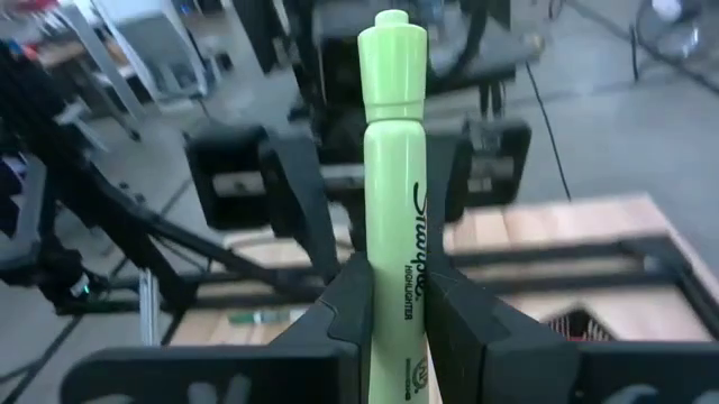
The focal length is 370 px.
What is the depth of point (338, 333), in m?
0.06
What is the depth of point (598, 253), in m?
0.50
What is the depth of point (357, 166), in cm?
20.4
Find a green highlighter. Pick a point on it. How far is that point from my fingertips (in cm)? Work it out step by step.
Where the fingertips would meet: pixel (395, 265), depth: about 10.9 cm
Green highlighter: pixel (393, 43), depth: about 8.9 cm
Forward = object depth - fingertip depth = 8.9 - 10.9 = -2.0 cm
Right of the fingertips: about -0.2 cm
Down from the fingertips: about -5.8 cm
Distance = sqrt(forward^2 + right^2 + down^2) = sqrt((-2.0)^2 + (-0.2)^2 + (-5.8)^2) = 6.1 cm
